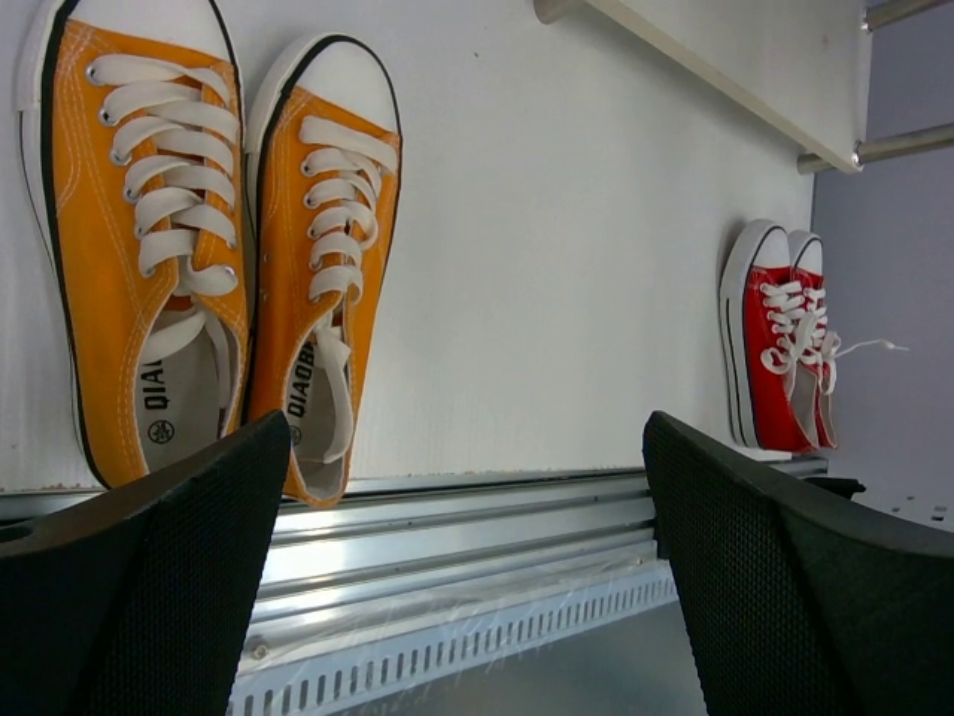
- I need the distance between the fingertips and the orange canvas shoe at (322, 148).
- 200 millimetres.
